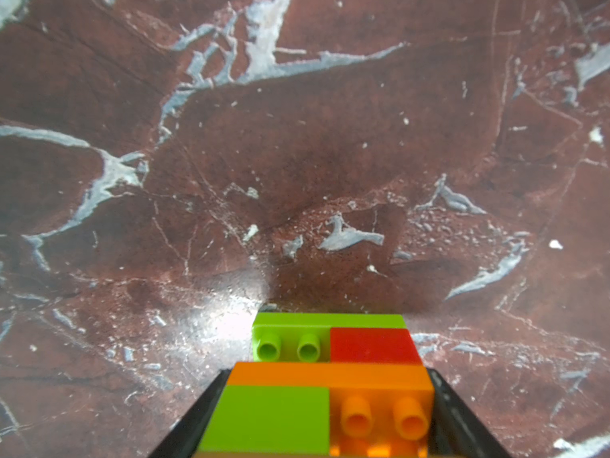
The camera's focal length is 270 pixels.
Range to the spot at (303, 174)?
10.5 cm
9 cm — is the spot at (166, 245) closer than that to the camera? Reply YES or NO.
NO
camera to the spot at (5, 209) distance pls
12.0 cm
